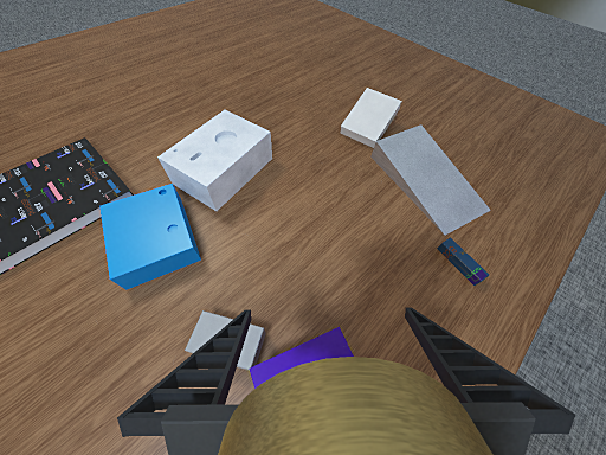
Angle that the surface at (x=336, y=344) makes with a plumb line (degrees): 90 deg
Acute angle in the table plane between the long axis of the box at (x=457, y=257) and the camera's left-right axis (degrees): 57 deg
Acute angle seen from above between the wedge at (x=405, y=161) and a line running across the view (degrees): 61 deg
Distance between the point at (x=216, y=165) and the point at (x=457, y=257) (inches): 14 inches
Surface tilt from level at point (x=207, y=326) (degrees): 0 deg
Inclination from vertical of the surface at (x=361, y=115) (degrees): 73 deg
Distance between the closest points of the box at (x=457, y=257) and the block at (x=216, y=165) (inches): 11 inches
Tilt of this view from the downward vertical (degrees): 32 deg
